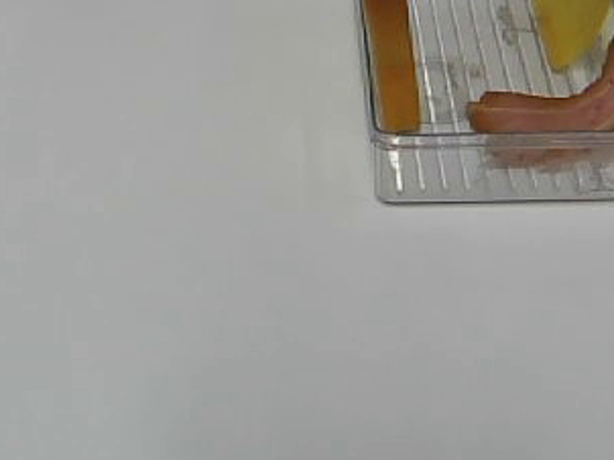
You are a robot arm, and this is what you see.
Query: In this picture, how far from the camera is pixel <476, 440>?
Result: approximately 39.9 cm
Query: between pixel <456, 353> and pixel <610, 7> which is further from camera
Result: pixel <610, 7>
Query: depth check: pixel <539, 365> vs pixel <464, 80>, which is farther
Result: pixel <464, 80>
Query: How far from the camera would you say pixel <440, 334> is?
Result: approximately 43.3 cm
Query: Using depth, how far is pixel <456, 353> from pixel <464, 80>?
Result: approximately 17.7 cm
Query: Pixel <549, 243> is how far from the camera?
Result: approximately 46.9 cm
